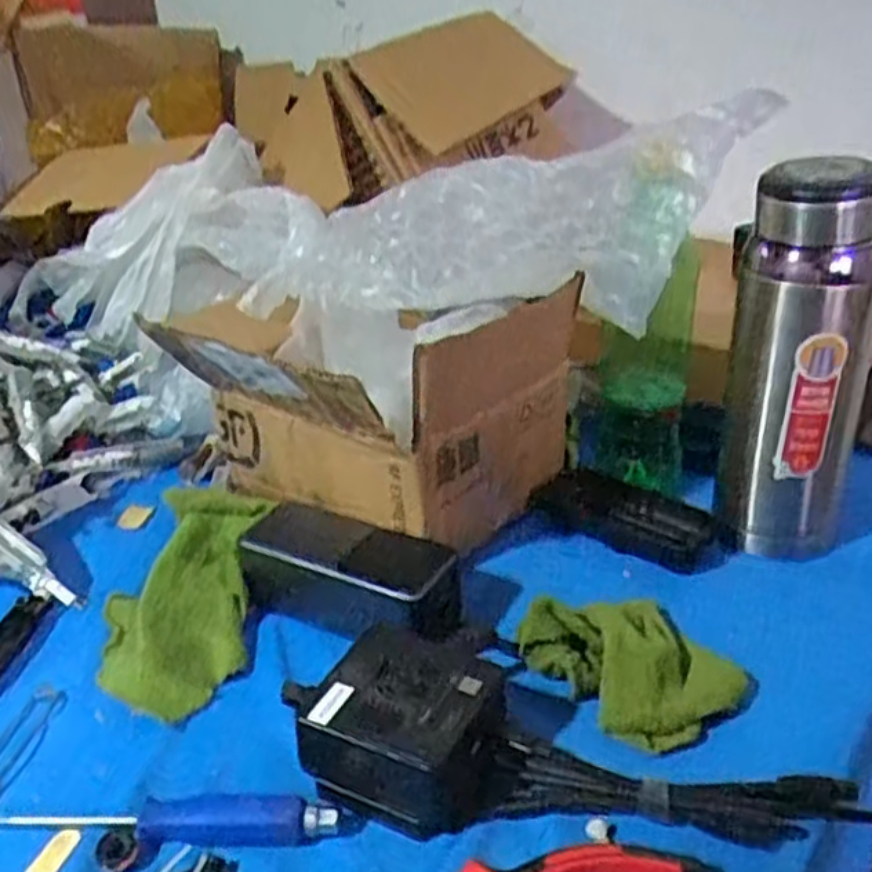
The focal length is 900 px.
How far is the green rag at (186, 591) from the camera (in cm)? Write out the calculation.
Opposite edges: (202, 486), (165, 722)
Physical size ≈ 14.6 cm
Apparent size = sqrt((202 - 165)^2 + (722 - 486)^2) = 239 px
Depth = focal length * physical size / apparent size = 900 * 14.6 / 239 = 55.0 cm
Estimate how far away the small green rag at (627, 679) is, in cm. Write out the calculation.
Opposite edges: (536, 597), (708, 727)
Physical size ≈ 11.6 cm
Apparent size = sqrt((708 - 536)^2 + (727 - 597)^2) = 216 px
Depth = focal length * physical size / apparent size = 900 * 11.6 / 216 = 48.3 cm
